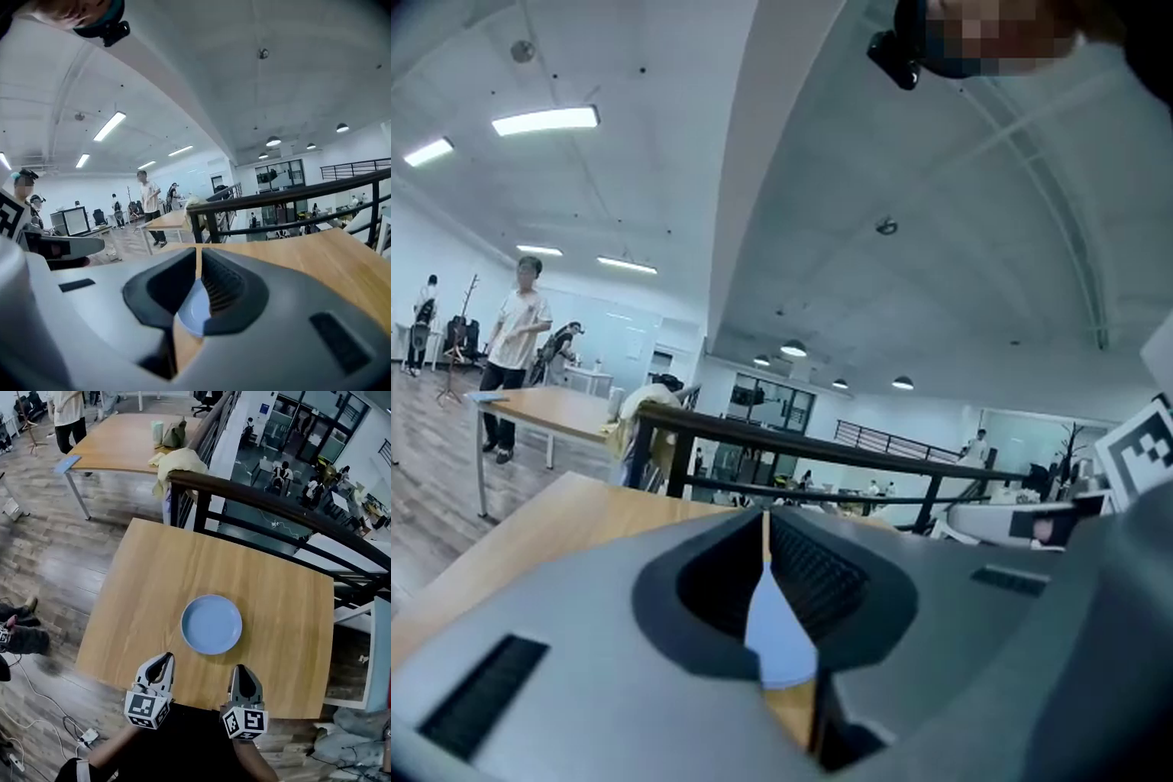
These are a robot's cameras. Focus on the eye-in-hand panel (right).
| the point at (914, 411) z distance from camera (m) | 5.77 |
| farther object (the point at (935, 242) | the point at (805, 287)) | point at (805, 287) |
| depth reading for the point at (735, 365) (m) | 6.65 |
